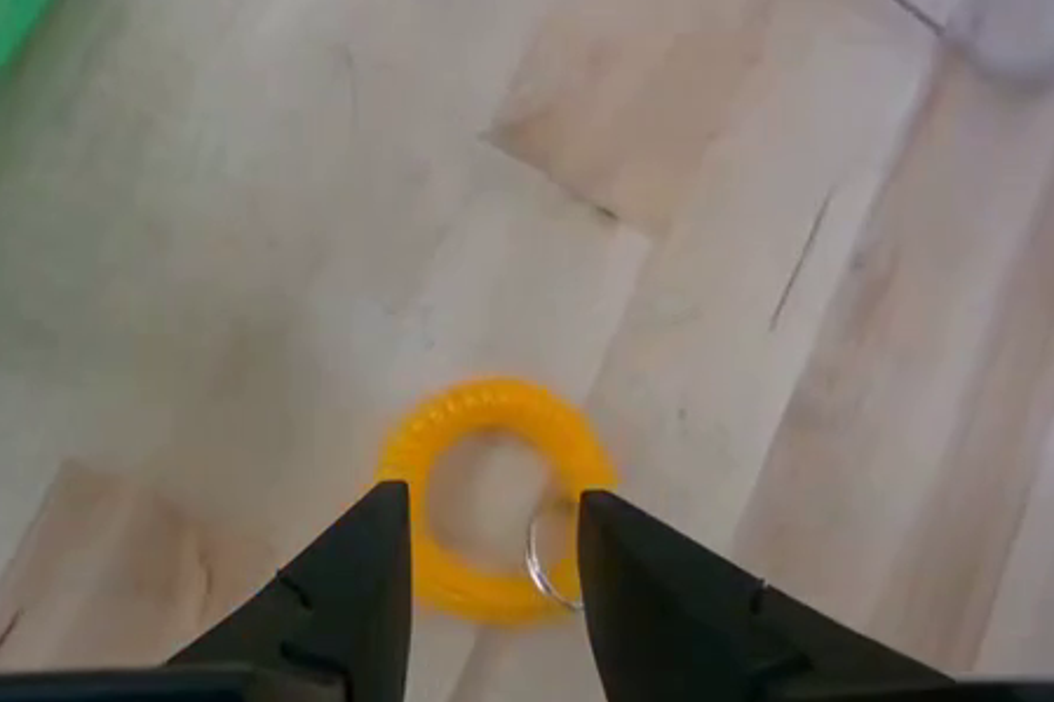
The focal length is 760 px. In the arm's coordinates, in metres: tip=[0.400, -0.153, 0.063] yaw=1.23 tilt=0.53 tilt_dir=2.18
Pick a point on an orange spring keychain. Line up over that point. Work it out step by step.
Orange spring keychain: at (494, 498)
Where the gripper would land: (393, 492)
Error right in the picture ≈ 0.023 m
Error up in the picture ≈ -0.002 m
Picture right, in the arm's axes = (cos(yaw), sin(yaw)) = (cos(1.23), sin(1.23)) = (0.334, 0.942)
Picture up, in the arm's axes = (-sin(yaw), cos(yaw)) = (-0.942, 0.334)
Move = error right * picture right + error up * picture up = 0.023 * (0.334, 0.942) + (-0.002) * (-0.942, 0.334) = (0.010, 0.021) m
Target = tip + move = (0.400, -0.153) + (0.010, 0.021) = (0.410, -0.132) m
Distance to move = sqrt(0.010^2 + 0.021^2) = 0.023 m
Lined up before the move (within 0.02 m)? 0.023 >= 0.02, so no
